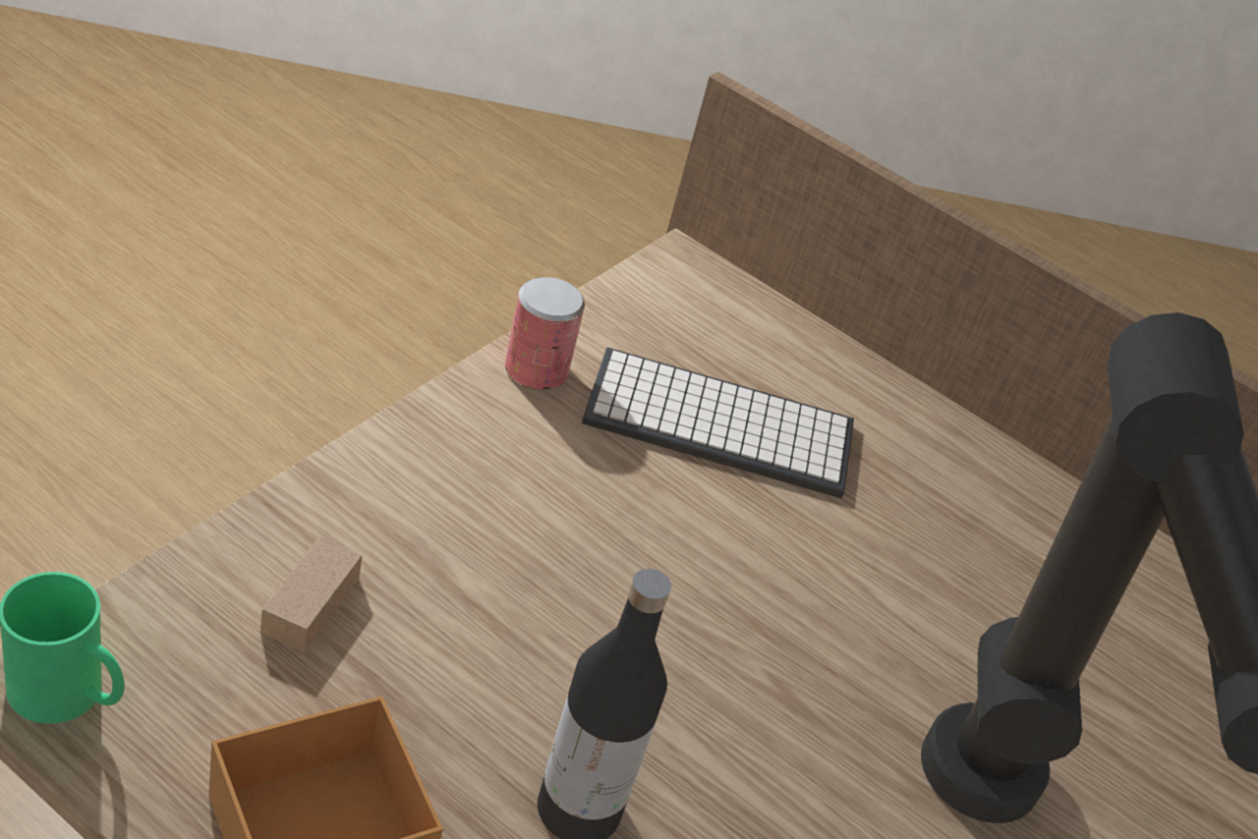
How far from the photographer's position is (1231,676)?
1216mm

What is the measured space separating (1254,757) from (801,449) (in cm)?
68.7

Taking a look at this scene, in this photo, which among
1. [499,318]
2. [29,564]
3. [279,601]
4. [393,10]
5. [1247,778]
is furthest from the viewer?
[393,10]

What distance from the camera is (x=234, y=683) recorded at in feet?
4.705

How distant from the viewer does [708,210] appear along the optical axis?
2.050m

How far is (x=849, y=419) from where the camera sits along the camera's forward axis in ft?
6.102

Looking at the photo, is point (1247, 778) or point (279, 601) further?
point (1247, 778)

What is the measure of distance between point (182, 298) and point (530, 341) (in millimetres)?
1452

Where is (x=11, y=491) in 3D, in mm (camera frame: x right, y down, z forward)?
(-995, 116, 2579)

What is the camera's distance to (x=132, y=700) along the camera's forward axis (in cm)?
139.9

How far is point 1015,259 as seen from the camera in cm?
180.7

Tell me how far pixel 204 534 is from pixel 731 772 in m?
0.555

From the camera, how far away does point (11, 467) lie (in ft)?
8.587

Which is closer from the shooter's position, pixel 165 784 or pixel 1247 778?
pixel 165 784

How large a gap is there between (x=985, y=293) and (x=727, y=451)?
1.183ft

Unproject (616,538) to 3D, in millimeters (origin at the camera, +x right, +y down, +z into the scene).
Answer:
(-13, 124, 1663)

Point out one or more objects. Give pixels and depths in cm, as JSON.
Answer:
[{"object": "mug", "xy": [60, 665], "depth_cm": 131.8}, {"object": "bottle", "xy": [607, 719], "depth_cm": 126.8}]

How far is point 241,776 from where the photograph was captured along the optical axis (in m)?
1.342
